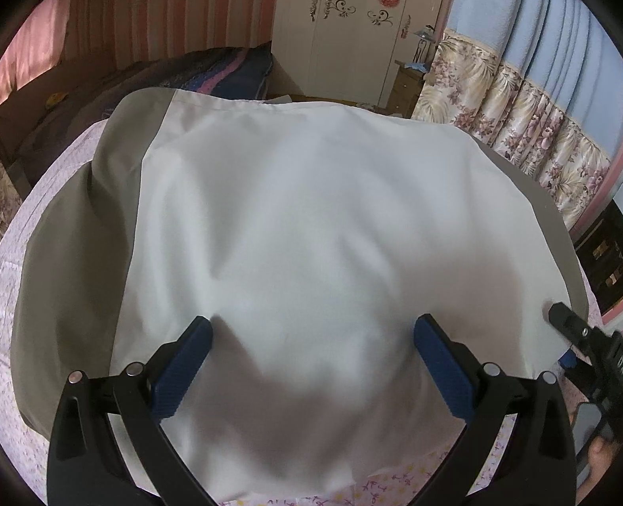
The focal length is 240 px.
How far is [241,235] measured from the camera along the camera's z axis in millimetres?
133

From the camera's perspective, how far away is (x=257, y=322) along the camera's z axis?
106 mm

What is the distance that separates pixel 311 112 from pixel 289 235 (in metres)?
0.149

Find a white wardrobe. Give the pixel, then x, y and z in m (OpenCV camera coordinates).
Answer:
(350, 44), at (0.373, -2.006, 1.695)

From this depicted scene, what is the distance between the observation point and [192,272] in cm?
11.9

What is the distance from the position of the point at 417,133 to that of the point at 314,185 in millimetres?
145

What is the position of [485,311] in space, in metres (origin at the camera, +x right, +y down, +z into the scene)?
(0.103, 0.035, 0.116)

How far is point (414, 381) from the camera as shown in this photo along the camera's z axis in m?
0.095

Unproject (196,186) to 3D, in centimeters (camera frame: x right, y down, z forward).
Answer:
(-7.5, -4.4, 14.5)

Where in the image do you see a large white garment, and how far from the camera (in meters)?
(310, 233), 0.134 meters

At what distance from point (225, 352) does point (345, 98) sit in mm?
2725

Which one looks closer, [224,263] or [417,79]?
[224,263]

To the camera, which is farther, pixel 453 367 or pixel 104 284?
pixel 104 284

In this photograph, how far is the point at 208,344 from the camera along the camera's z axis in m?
0.095

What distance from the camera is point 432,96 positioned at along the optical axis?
0.436 m

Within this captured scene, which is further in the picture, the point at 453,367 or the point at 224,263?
the point at 224,263

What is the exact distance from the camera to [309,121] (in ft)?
0.663

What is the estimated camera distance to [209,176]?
151mm

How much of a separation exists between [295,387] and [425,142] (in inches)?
9.24
